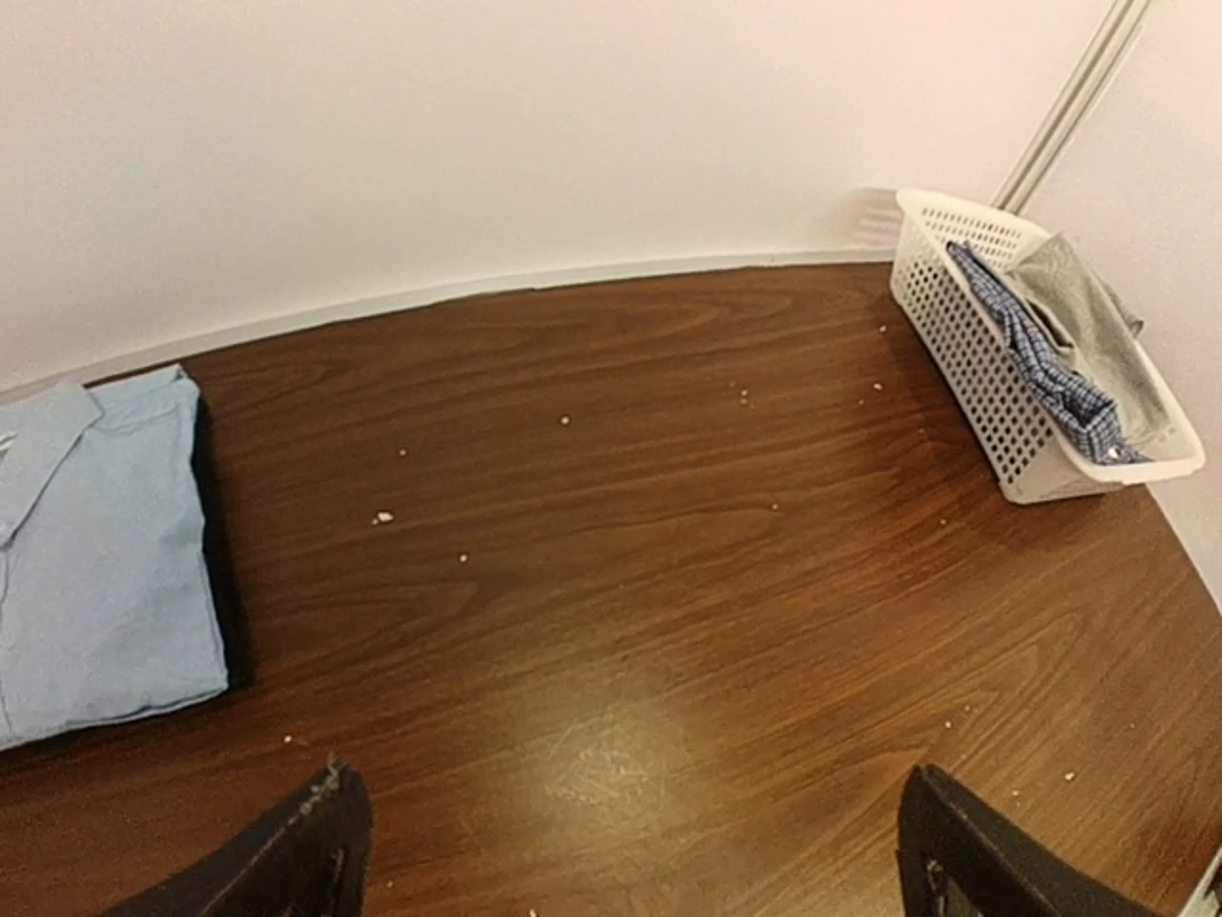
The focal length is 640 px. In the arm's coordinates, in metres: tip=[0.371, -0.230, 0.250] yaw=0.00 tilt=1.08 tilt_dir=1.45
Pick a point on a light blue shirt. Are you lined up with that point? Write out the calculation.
Light blue shirt: pixel (107, 616)
Where the gripper would land, going straight down: (534, 862)
Gap right in the picture: about -0.224 m
Gap up in the picture: about 0.074 m
Picture right, in the arm's axes = (cos(yaw), sin(yaw)) = (cos(0.00), sin(0.00)) = (1.000, 0.000)
Picture up, in the arm's axes = (-sin(yaw), cos(yaw)) = (0.000, 1.000)
Move = gap right * picture right + gap up * picture up = -0.224 * (1.000, 0.000) + 0.074 * (0.000, 1.000) = (-0.224, 0.074) m
Target = tip + move = (0.371, -0.230) + (-0.224, 0.074) = (0.147, -0.156) m
Length of the move = sqrt((-0.224)^2 + 0.074^2) = 0.236 m
Lined up (within 0.02 m)? 0.236 >= 0.02, so no
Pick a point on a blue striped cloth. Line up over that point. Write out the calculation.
Blue striped cloth: pixel (1079, 409)
Where the gripper would land, going straight down: (534, 862)
Gap right in the picture: about 0.341 m
Gap up in the picture: about 0.249 m
Picture right, in the arm's axes = (cos(yaw), sin(yaw)) = (cos(0.00), sin(0.00)) = (1.000, 0.000)
Picture up, in the arm's axes = (-sin(yaw), cos(yaw)) = (0.000, 1.000)
Move = gap right * picture right + gap up * picture up = 0.341 * (1.000, 0.000) + 0.249 * (0.000, 1.000) = (0.341, 0.249) m
Target = tip + move = (0.371, -0.230) + (0.341, 0.249) = (0.712, 0.019) m
Length of the move = sqrt(0.341^2 + 0.249^2) = 0.422 m
Lined up before the move (within 0.02 m)? 0.422 >= 0.02, so no
